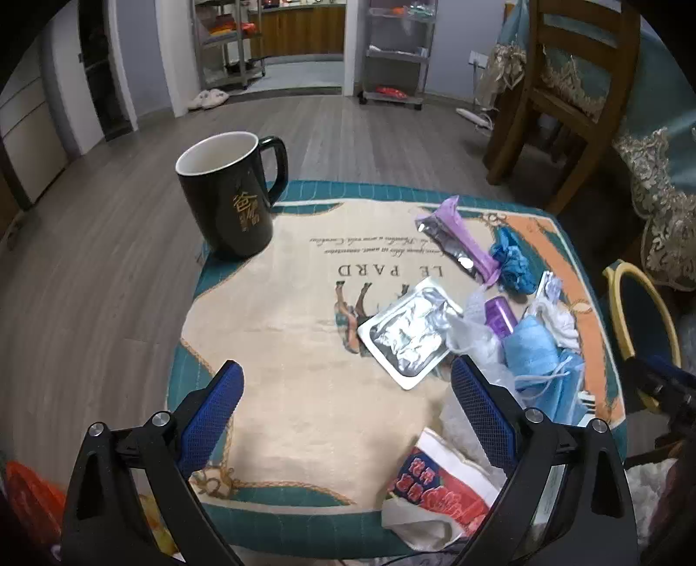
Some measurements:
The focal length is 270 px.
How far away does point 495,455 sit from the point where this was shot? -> 6.3 centimeters.
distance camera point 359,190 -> 33.7 centimeters.
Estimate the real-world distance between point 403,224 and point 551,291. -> 20.5 centimeters.
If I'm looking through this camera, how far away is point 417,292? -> 24.7 centimeters.
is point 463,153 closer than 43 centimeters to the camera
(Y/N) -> N.
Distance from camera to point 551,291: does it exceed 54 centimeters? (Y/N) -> N.
